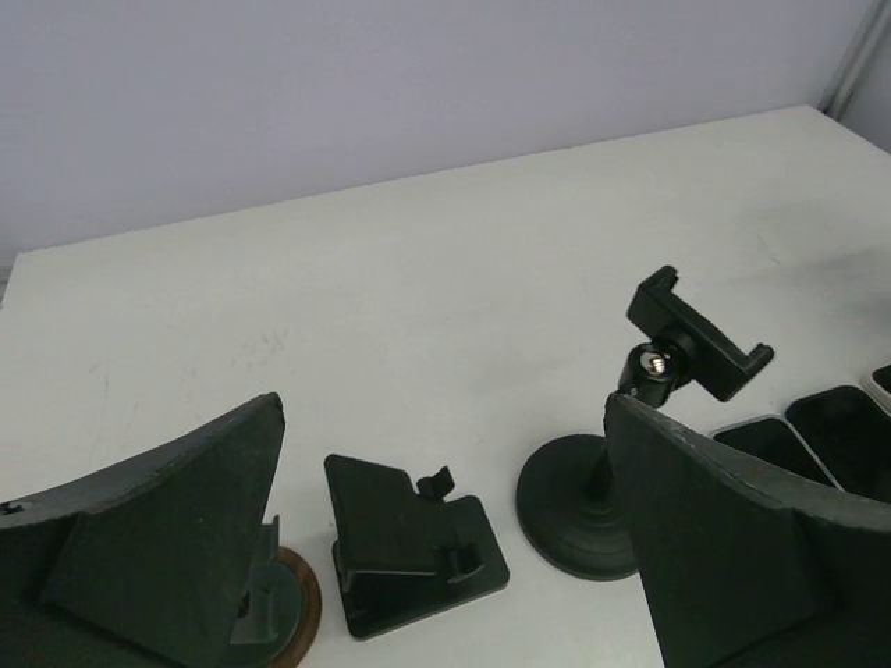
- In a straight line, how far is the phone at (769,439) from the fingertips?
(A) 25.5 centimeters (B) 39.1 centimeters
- B
